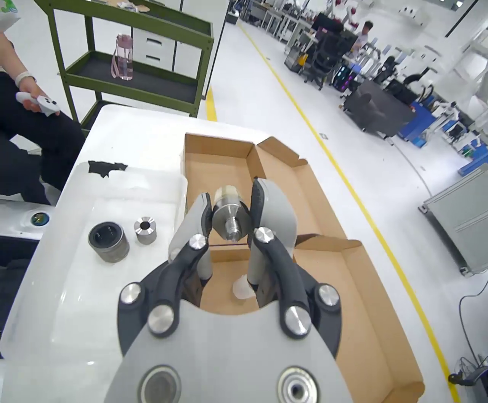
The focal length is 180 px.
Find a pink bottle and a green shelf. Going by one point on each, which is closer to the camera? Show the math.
Pink bottle: at (123, 57), depth ≈ 91.0 cm
Green shelf: at (153, 18), depth ≈ 65.4 cm
Depths: 65.4 < 91.0
Closer to the camera: green shelf
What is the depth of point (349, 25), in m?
3.605
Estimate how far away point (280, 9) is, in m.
4.311
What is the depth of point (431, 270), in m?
1.507
